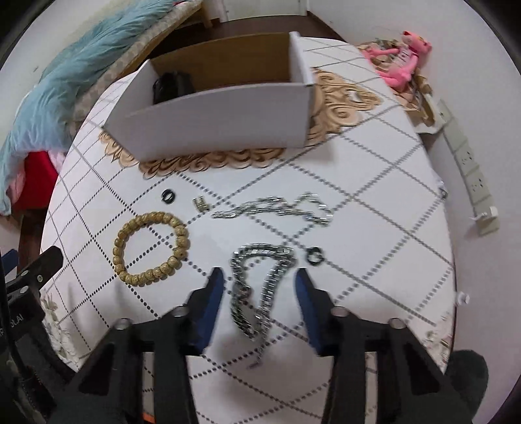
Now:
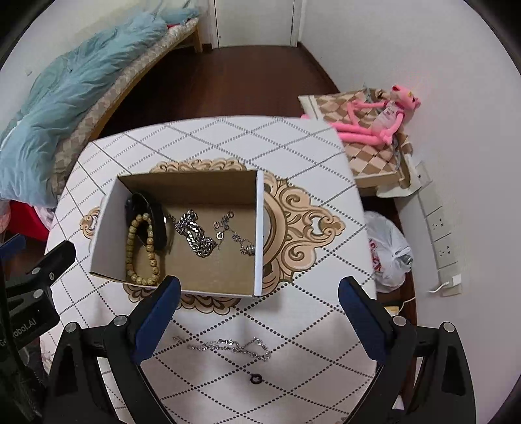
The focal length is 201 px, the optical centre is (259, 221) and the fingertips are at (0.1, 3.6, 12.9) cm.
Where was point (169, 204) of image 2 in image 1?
[198, 87]
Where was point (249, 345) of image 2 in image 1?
[301, 203]
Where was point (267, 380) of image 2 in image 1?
[330, 258]
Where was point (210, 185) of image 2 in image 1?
[245, 54]
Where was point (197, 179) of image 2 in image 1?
[232, 48]
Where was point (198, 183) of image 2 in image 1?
[232, 54]
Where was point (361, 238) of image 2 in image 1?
[400, 111]
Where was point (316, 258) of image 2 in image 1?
[360, 118]
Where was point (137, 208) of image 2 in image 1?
[165, 85]
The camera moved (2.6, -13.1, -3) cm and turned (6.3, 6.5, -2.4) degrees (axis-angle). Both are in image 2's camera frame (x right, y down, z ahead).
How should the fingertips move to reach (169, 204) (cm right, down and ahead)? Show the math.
Same point in image 1: (198, 87)
Lens distortion: too large to triangulate
Depth by eye ≈ 25.0 cm
Right of the camera ≈ -12.0 cm
Down from the camera ≈ -2.3 cm
Offset = (right, down, depth) − fingertips = (-12.0, -2.3, 25.0) − (0.1, 3.6, 12.9) = (-12.1, -5.9, 12.1) cm
Would closing now pinch that exact spot? no
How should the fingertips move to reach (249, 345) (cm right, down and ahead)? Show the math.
Same point in image 1: (301, 203)
Lens distortion: too large to triangulate
Depth by eye ≈ 18.9 cm
Right of the camera ≈ -1.0 cm
Down from the camera ≈ 13.5 cm
Offset = (right, down, depth) − fingertips = (-1.0, 13.5, 18.9) − (0.1, 3.6, 12.9) = (-1.1, 9.9, 6.0) cm
Would closing now pinch that exact spot? no
